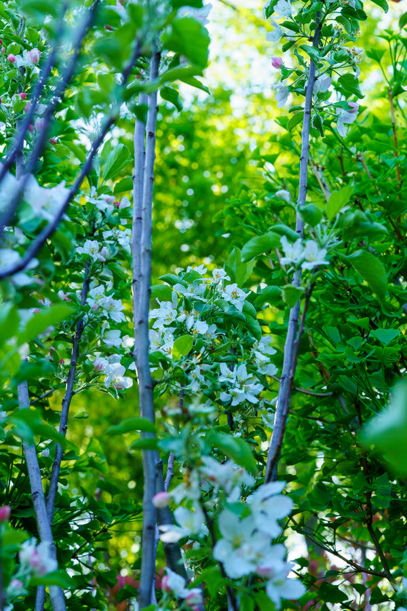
- point x=197, y=279 depth estimate: 118.9 cm
- straight-line distance the blossom with pink tint seen at x=36, y=558 to the cluster of white flowers seen at x=257, y=542: 19.1 cm
- depth excess of the apple blossom cluster seen at x=211, y=336 over the blossom with pink tint seen at x=36, y=558: 41.1 cm
- the cluster of white flowers seen at x=257, y=542 depth: 72.2 cm
- the apple blossom cluster seen at x=211, y=336 to the green leaf seen at x=44, y=321 dist: 45.0 cm
